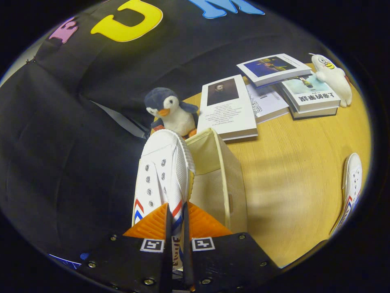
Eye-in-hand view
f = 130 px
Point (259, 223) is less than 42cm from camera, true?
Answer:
Yep.
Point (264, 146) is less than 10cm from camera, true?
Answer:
Nope.
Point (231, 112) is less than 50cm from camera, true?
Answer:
Yep.
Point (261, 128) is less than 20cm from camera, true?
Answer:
Nope.
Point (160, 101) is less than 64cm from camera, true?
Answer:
Yep.
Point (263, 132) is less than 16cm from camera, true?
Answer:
Nope.
